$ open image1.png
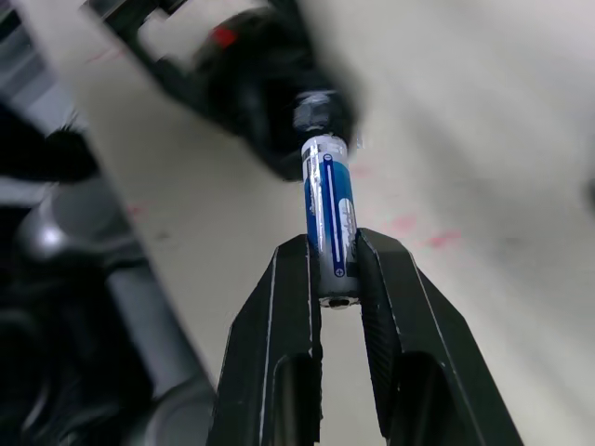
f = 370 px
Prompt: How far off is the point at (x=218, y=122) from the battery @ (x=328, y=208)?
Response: 5.2 inches

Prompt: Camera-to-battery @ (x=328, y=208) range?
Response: 3.8 inches

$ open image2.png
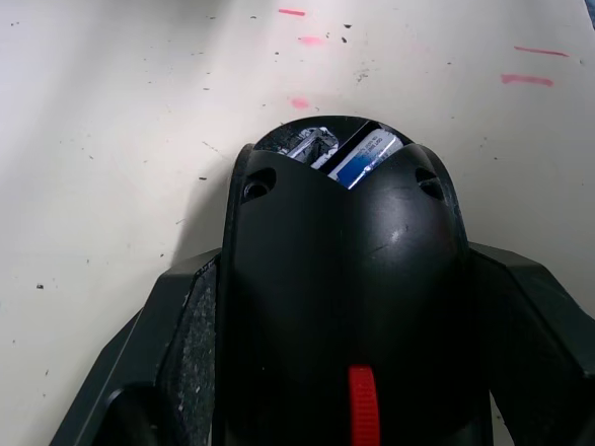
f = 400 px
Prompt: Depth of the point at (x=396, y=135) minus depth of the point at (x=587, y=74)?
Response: -1.8 inches

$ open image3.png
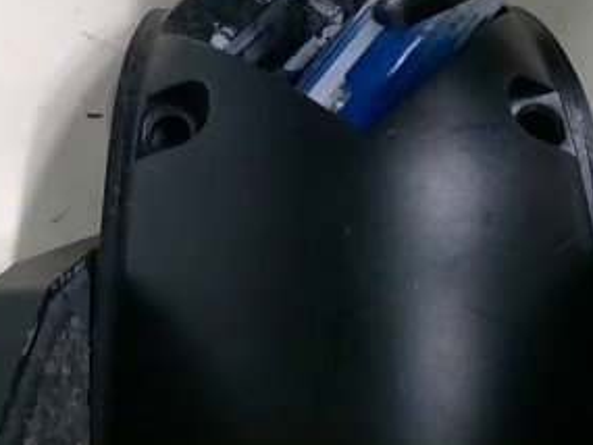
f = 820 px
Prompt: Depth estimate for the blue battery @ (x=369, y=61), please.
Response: 3.5 inches

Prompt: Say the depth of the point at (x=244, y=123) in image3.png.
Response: 3.5 inches

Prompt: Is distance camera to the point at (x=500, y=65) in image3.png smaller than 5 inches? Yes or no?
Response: yes

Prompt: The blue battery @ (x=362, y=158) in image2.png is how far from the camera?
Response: 4.0 inches

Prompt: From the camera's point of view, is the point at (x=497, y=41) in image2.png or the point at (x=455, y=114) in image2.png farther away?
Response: the point at (x=497, y=41) in image2.png

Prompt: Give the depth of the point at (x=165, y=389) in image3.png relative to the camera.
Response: 3.2 inches

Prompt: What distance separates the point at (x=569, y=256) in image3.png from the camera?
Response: 3.5 inches

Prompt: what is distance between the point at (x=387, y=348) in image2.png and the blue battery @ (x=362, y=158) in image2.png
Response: 1.9 inches

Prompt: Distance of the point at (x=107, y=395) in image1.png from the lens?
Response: 11.4 inches

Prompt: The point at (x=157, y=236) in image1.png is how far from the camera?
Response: 8.4 inches

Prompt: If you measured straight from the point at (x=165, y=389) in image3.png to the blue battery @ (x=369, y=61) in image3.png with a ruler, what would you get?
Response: 1.6 inches

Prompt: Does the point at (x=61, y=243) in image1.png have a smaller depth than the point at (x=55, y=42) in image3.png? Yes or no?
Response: no

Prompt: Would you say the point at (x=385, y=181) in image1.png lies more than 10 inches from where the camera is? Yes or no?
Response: no

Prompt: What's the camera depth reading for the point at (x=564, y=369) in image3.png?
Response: 3.3 inches

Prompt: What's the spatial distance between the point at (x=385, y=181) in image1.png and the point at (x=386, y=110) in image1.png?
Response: 1.6 inches

